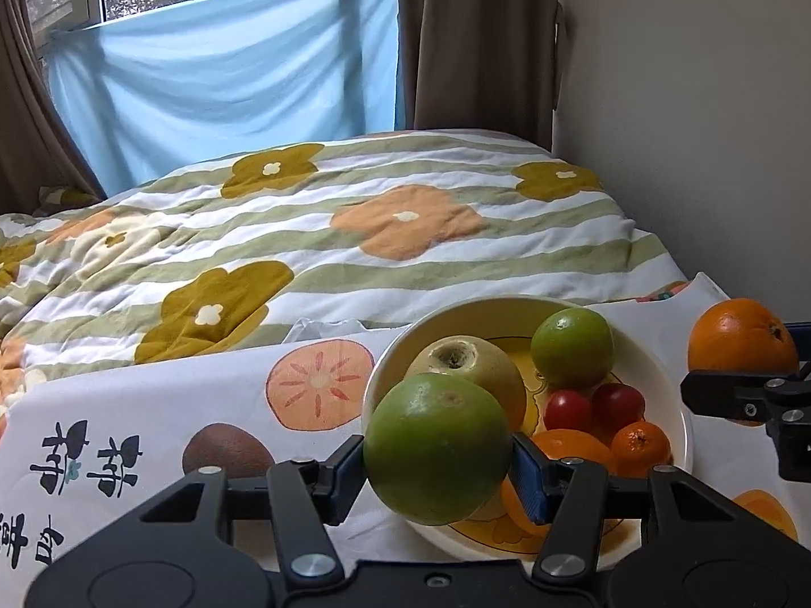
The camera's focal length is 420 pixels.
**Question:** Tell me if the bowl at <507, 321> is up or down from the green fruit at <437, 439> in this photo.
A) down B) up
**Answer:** B) up

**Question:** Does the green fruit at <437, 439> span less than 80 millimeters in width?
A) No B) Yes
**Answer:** B) Yes

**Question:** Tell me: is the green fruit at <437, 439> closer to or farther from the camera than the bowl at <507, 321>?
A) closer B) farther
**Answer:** A) closer

